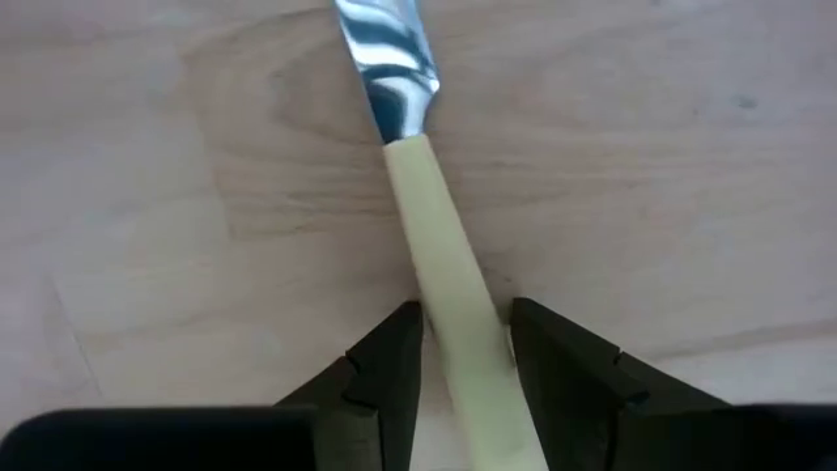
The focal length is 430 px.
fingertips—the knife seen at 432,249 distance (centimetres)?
about 2.0 cm

